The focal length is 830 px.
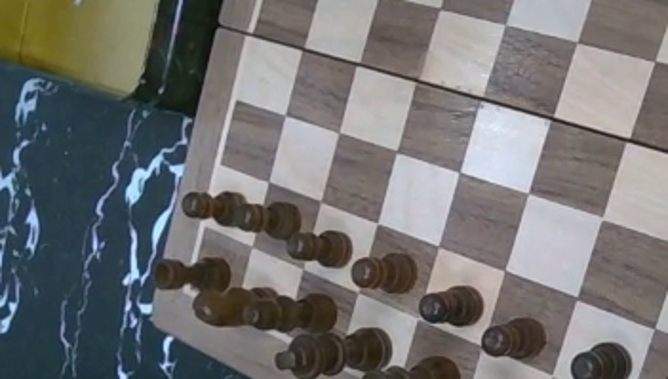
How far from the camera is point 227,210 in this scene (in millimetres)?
379

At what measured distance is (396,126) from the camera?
339 millimetres

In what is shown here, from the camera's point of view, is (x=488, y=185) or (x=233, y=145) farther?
(x=233, y=145)

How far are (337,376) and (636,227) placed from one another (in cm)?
13.7

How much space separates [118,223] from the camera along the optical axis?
47.7 centimetres

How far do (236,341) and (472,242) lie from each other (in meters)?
0.127

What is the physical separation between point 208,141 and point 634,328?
0.714 feet

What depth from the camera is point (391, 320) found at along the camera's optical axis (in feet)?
1.085

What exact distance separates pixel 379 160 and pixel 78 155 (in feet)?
0.729

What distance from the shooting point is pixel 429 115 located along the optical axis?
330 millimetres

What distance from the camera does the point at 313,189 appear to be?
0.362 metres

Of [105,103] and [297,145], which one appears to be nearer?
[297,145]

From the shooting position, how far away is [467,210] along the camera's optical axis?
31.4 centimetres

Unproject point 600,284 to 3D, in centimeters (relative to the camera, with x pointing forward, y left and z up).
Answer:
(27.7, -9.2, -3.2)

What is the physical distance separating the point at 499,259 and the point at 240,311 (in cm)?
11.2

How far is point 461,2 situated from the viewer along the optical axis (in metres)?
0.327

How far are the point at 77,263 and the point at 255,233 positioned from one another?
17.7cm

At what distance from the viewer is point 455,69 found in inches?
12.79

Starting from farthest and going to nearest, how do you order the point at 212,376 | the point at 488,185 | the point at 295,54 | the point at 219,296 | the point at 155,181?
the point at 155,181, the point at 212,376, the point at 295,54, the point at 219,296, the point at 488,185

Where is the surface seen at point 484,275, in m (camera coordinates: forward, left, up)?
(0.307, -0.056, -0.032)

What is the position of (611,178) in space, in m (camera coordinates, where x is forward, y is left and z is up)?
(0.279, -0.096, 0.005)

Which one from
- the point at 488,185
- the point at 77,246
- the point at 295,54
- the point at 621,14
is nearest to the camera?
the point at 621,14

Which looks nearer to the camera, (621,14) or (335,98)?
(621,14)
